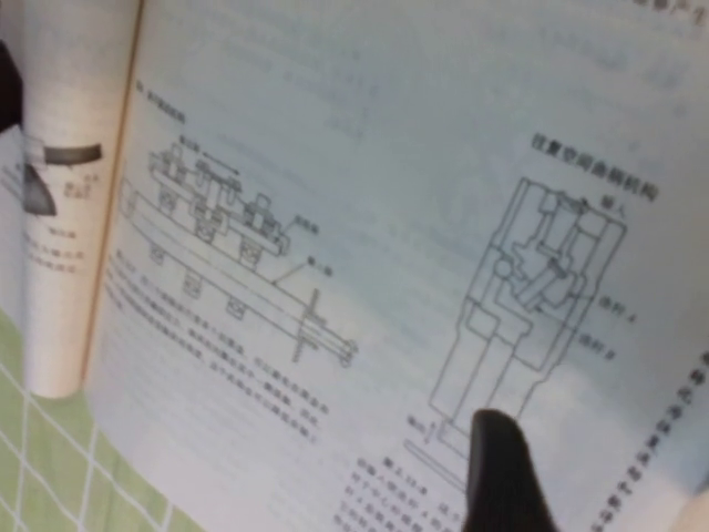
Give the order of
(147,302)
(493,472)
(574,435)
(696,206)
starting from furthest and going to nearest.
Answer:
1. (147,302)
2. (574,435)
3. (696,206)
4. (493,472)

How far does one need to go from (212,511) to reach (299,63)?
0.137m

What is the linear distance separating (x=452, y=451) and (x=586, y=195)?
0.213 ft

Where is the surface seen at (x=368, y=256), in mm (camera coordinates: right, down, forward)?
(4, -6, 158)

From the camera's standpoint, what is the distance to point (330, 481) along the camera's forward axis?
0.178 m

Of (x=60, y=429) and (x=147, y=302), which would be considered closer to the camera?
(x=147, y=302)

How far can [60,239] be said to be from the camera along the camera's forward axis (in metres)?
0.210

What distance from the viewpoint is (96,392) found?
0.781 feet

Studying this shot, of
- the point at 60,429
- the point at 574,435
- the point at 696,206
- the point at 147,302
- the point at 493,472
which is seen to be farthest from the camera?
the point at 60,429

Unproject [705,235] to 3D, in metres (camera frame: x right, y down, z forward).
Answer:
(0.060, -0.008, 0.115)

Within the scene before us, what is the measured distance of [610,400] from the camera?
5.10 inches

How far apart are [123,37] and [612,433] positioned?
0.159 metres

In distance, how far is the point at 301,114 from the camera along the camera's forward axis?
0.161 m

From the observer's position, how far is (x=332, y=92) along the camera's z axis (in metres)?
0.155

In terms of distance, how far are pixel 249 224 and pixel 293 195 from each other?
17 mm

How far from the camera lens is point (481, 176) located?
13.8 centimetres

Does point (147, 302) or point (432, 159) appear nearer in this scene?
point (432, 159)

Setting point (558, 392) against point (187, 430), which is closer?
point (558, 392)

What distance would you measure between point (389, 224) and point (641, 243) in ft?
0.177

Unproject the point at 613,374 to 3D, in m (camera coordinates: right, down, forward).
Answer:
(0.050, 0.018, 0.128)

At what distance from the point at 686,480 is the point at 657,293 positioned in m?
0.035

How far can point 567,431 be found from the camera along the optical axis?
136mm

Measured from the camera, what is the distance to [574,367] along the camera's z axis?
13.3 cm
